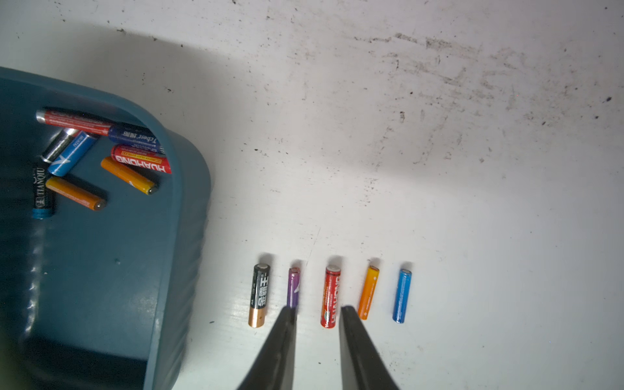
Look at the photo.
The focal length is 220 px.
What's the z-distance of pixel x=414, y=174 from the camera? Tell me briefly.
About 0.191 meters.
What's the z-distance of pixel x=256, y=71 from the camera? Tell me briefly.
It's roughly 0.183 meters from the lens.
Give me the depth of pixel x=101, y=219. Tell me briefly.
Around 0.185 meters.
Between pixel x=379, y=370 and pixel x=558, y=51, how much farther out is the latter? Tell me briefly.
Around 0.127 meters, I think.
